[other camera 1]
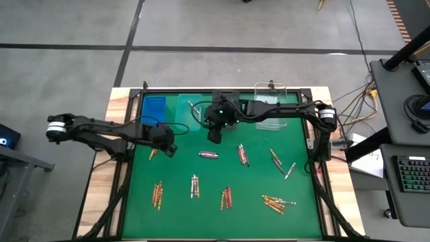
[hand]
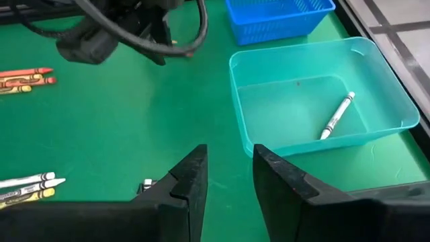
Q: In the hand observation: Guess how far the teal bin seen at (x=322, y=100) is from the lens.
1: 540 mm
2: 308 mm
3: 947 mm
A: 2
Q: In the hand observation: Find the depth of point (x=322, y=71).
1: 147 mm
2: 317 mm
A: 2
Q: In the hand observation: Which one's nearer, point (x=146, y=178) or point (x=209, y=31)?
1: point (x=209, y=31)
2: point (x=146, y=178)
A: 2
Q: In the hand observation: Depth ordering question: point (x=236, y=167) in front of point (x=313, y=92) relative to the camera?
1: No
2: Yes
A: 2
